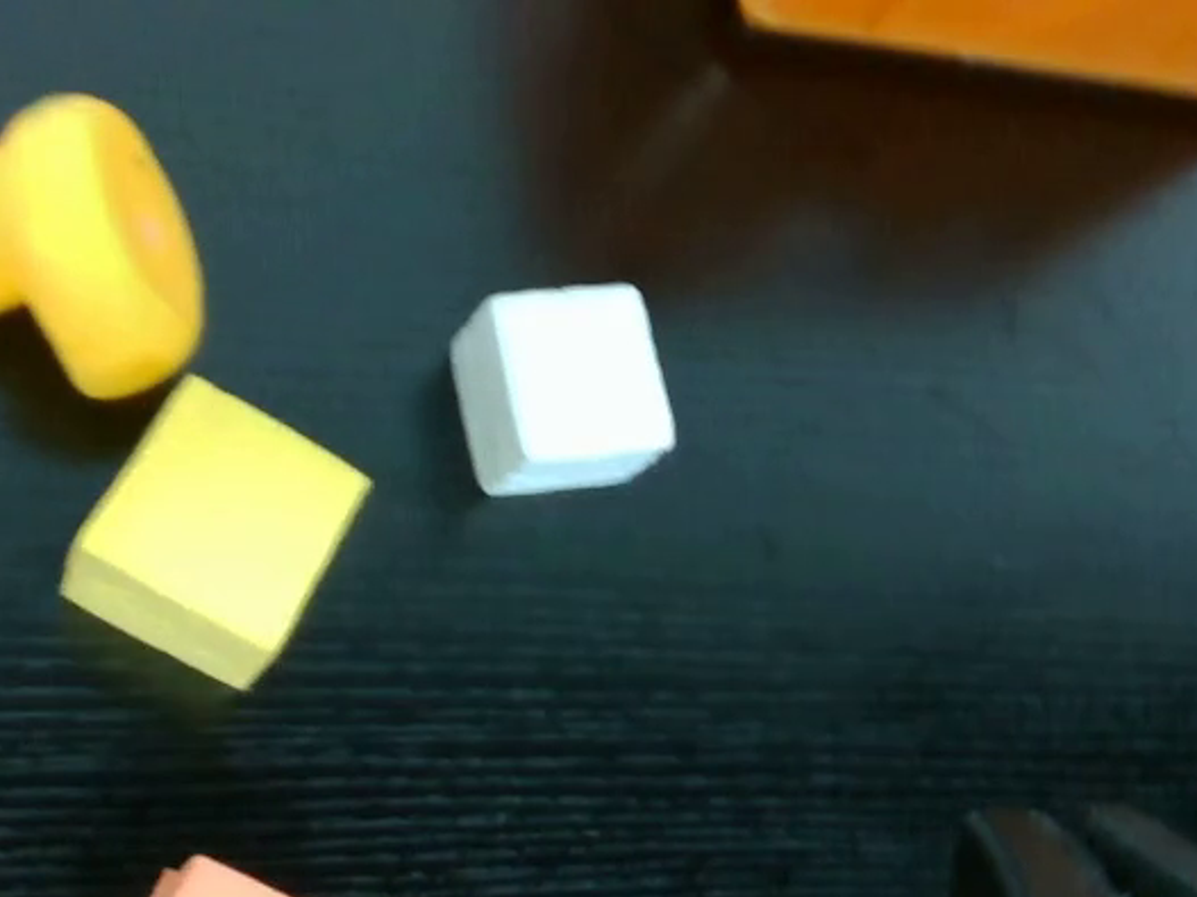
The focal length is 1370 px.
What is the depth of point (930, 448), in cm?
33.9
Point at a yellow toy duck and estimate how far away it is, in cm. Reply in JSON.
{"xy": [60, 221], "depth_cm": 23.0}
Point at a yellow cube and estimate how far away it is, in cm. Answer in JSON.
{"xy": [205, 550], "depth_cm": 22.6}
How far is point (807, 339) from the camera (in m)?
0.336
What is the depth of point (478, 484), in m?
0.289
